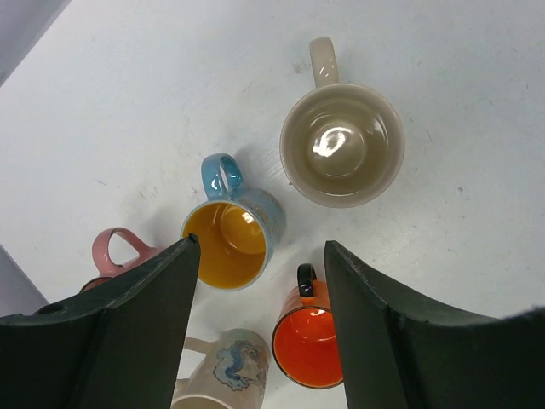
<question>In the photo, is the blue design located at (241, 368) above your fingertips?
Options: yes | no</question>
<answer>no</answer>
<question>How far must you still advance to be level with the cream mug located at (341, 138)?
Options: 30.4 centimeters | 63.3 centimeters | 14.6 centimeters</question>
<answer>14.6 centimeters</answer>
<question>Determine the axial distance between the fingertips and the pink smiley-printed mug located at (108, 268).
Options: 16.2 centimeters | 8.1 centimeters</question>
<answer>8.1 centimeters</answer>
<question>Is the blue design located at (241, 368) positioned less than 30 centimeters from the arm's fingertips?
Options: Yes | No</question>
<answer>Yes</answer>
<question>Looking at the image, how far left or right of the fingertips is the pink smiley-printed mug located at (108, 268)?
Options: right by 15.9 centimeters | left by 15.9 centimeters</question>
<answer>left by 15.9 centimeters</answer>
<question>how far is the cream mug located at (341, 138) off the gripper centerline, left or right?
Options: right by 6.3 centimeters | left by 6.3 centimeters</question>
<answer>right by 6.3 centimeters</answer>
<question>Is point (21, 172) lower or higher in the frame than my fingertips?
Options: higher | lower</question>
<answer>higher</answer>
